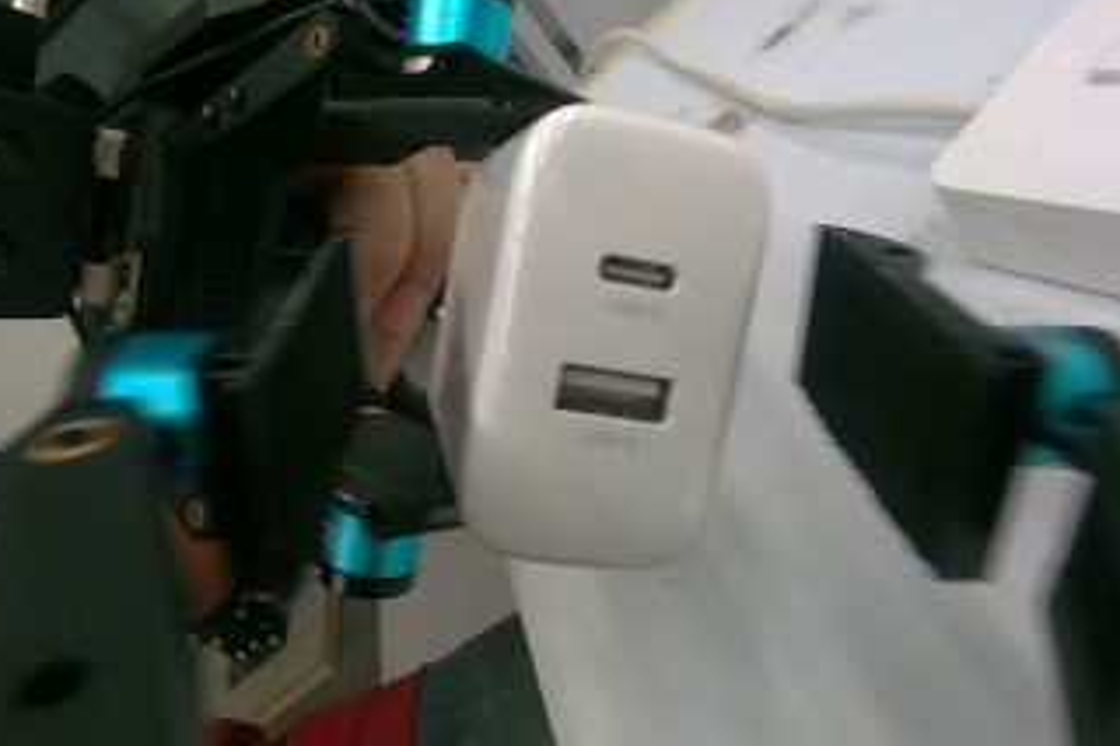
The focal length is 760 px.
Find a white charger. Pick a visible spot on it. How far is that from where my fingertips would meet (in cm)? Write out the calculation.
Where the fingertips would meet: at (584, 369), depth: about 11.2 cm
White charger: at (614, 204), depth: about 10.2 cm
Ahead = object depth - fingertip depth = 10.2 - 11.2 = -1.0 cm
Right of the fingertips: about 0.3 cm
Down from the fingertips: about -2.3 cm
Straight-line distance = sqrt(ahead^2 + right^2 + down^2) = sqrt((-1.0)^2 + 0.3^2 + (-2.3)^2) = 2.5 cm
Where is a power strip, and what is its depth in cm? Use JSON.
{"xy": [1100, 176], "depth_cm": 16.0}
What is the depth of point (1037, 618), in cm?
14.1
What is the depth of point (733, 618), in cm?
18.3
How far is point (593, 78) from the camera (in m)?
0.517
